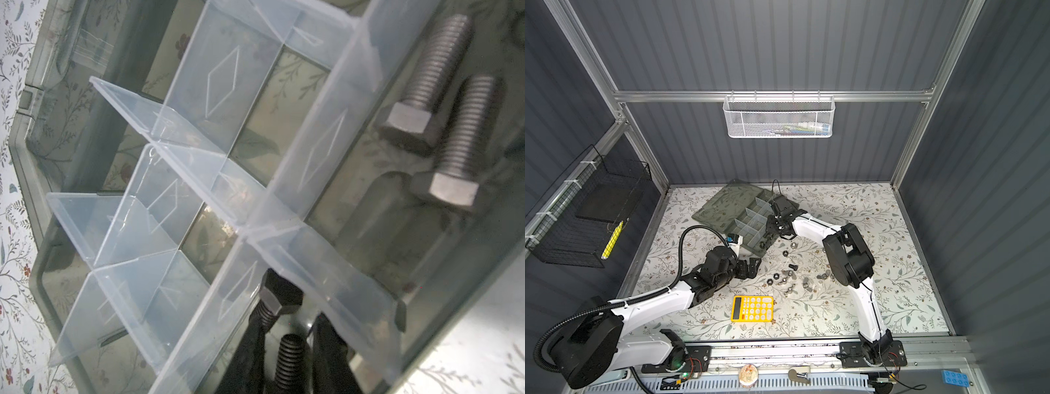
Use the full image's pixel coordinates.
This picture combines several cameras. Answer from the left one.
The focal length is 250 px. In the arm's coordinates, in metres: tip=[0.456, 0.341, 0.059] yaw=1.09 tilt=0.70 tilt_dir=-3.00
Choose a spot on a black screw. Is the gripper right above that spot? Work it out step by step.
Black screw: at (290, 359)
Spot straight below the gripper: (285, 329)
Offset right in the image ≈ -0.013 m (measured parallel to the ground, though from here the point appears right of the landing spot)
Offset up in the image ≈ -0.028 m
Image right, in the arm's axes = (cos(yaw), sin(yaw)) = (cos(1.09), sin(1.09)) = (0.462, 0.887)
Image up, in the arm's axes = (-sin(yaw), cos(yaw)) = (-0.887, 0.462)
Move = offset right × image right + offset up × image up = -0.013 × (0.462, 0.887) + (-0.028) × (-0.887, 0.462) = (0.019, -0.024) m
Goal = tip + move = (0.456, 0.341) + (0.019, -0.024) = (0.475, 0.317) m
Length of the move = √(0.019² + (-0.024)²) = 0.031 m
Lined up (within 0.02 m)? 0.031 ≥ 0.02, so no
